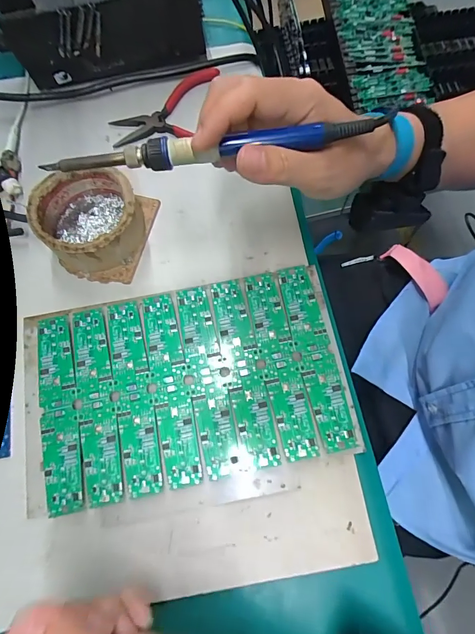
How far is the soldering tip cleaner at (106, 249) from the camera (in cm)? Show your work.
Edge pixels: (26, 209), (159, 209)
Real size ≈ 11.3 cm
Apparent size = 159 - 26 = 133 px
Focal length ≈ 370 px
Depth = focal length * real size / apparent size = 370 * 11.3 / 133 = 31.4 cm
